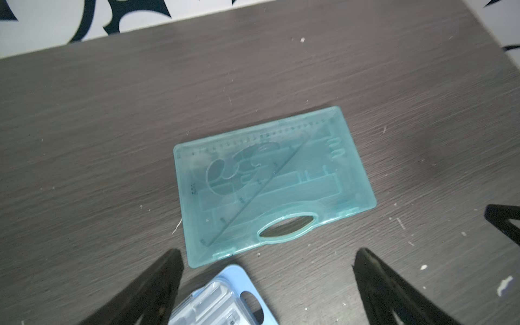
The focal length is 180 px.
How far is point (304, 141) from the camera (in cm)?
29.0
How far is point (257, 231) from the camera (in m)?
0.249
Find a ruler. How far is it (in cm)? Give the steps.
Pixel: (253, 138)
Endpoints: (180, 207), (359, 156)
Size in the image = sqrt((359 - 180)^2 + (207 - 156)^2) = 186 px
Actual size: about 27.7 cm
Depth = focal length * actual size / size in the image = 180 * 27.7 / 186 = 26.8 cm
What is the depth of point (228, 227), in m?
0.248
